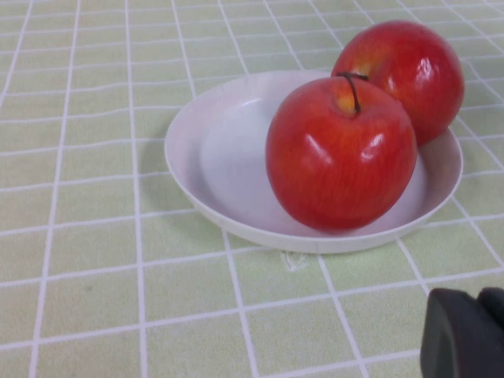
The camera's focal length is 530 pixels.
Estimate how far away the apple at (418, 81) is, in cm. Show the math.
True size ≈ 7.8 cm
Endpoints: (359, 33), (456, 113)
Size in pixels = √((456 - 359)² + (113 - 33)²) = 126 px
Distance from the camera = focal length · true size / size in pixels = 530 · 7.8 / 126 = 32.8 cm
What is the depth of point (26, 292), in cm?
27.1
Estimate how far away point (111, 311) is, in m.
0.262
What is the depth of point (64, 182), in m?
0.336
